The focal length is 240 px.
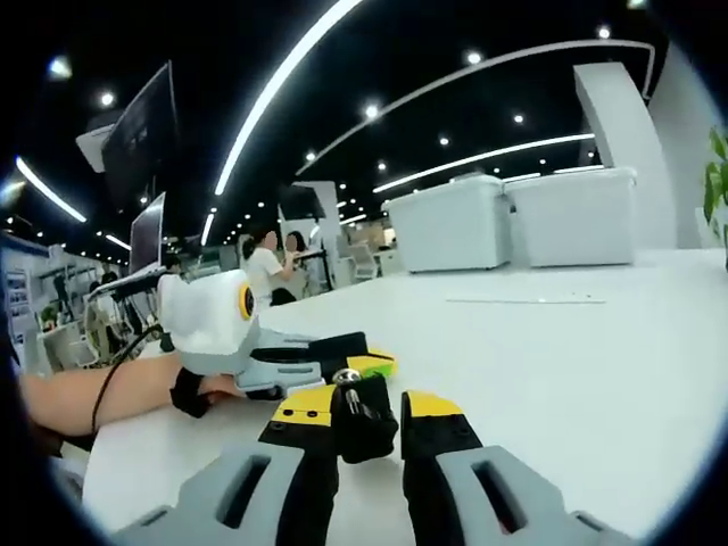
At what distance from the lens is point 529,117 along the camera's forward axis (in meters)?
2.959

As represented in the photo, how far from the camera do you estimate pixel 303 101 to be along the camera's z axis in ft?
8.132

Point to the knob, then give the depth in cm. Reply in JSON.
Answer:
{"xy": [363, 422], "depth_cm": 9.3}

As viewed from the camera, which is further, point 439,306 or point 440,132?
point 440,132

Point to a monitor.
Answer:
(145,134)

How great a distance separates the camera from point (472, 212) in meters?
0.649

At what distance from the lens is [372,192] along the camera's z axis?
506.2 centimetres

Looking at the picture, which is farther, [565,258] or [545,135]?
[545,135]

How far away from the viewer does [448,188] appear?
2.197 feet

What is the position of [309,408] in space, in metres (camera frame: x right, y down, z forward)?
(-0.026, 0.053, 0.081)

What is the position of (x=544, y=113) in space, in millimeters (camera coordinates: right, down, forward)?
(2984, -2834, 2711)

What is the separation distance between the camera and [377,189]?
503.3 centimetres

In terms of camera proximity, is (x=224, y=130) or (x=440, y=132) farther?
(x=440, y=132)

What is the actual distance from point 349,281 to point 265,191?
3.023 metres

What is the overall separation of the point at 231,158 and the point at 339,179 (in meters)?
2.639

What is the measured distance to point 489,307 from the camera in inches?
13.89

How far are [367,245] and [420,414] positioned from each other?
355.8 centimetres

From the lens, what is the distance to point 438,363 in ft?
0.739

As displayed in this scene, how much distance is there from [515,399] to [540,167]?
5.665 metres
